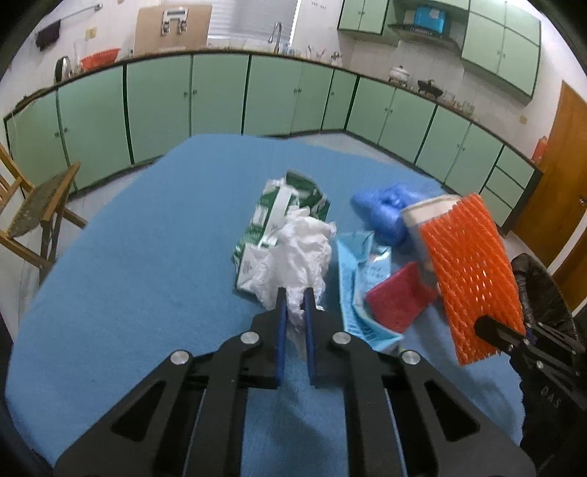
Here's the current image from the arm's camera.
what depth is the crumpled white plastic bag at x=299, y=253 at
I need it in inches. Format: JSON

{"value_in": 4.7}

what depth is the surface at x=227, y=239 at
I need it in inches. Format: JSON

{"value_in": 8.6}

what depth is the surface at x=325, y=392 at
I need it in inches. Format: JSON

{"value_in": 5.1}

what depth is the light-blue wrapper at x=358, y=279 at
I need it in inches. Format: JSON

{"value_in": 6.8}

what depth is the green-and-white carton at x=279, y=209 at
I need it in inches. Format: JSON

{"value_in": 8.8}

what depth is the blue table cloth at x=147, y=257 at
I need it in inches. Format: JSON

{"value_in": 7.3}

